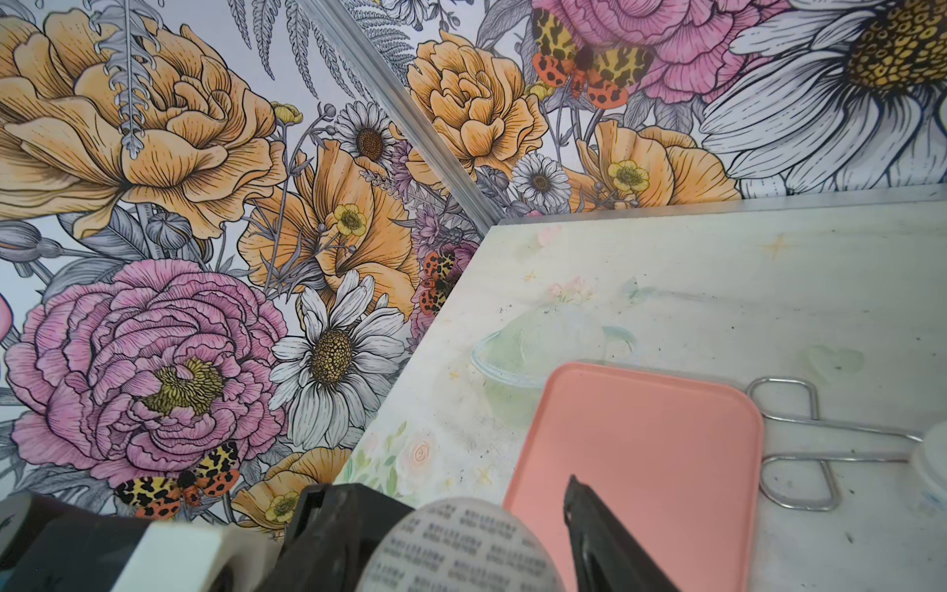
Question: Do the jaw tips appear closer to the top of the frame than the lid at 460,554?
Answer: yes

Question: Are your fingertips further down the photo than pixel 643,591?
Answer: no

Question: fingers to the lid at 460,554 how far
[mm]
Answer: 15 millimetres

